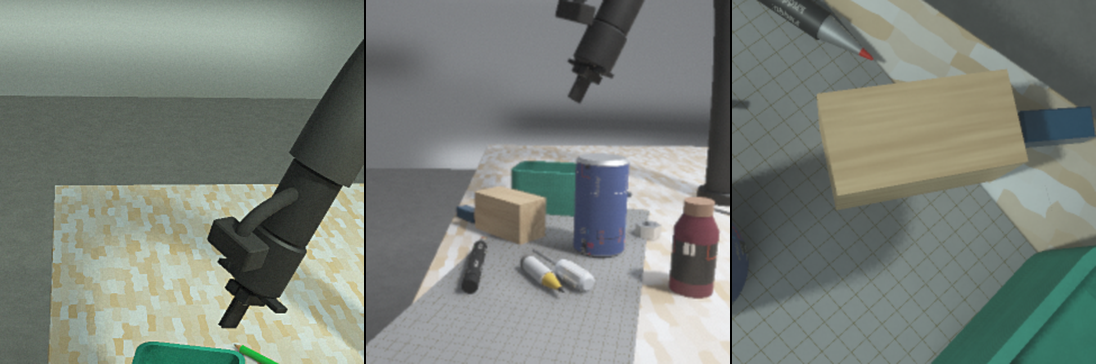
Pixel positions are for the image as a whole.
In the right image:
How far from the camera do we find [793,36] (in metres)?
0.298

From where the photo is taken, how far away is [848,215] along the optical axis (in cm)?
28.4

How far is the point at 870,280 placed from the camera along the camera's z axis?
0.280 meters

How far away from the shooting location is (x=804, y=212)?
281 millimetres

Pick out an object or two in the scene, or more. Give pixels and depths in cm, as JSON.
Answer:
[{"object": "block", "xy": [919, 136], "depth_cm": 24.2}]

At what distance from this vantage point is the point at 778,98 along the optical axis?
0.290 meters
